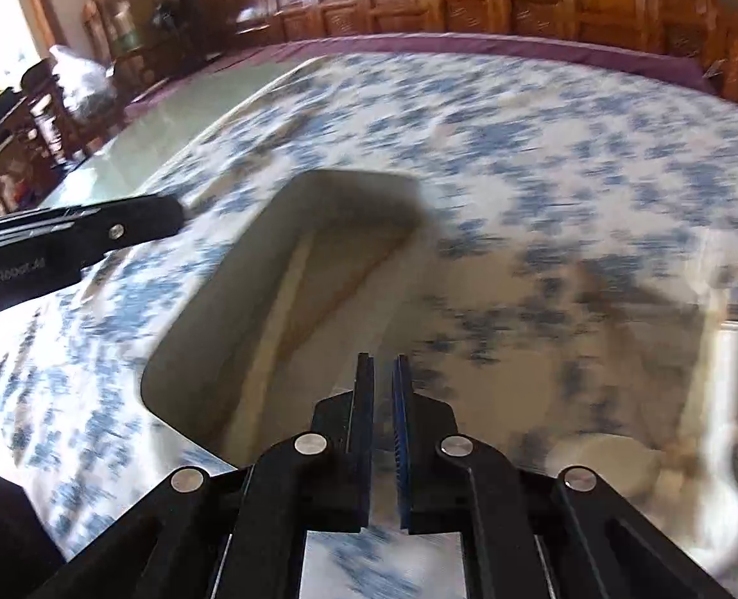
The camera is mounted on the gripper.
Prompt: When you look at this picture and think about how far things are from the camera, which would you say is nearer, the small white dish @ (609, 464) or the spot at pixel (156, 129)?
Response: small white dish @ (609, 464)

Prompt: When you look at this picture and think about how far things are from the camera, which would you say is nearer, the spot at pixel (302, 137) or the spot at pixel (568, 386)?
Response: spot at pixel (568, 386)

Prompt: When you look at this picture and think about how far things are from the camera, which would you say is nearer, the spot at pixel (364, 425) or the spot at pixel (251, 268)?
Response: spot at pixel (364, 425)

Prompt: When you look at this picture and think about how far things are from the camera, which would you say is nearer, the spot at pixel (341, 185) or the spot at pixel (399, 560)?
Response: spot at pixel (399, 560)

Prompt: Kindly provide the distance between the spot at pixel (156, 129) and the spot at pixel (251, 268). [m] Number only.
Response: 0.582

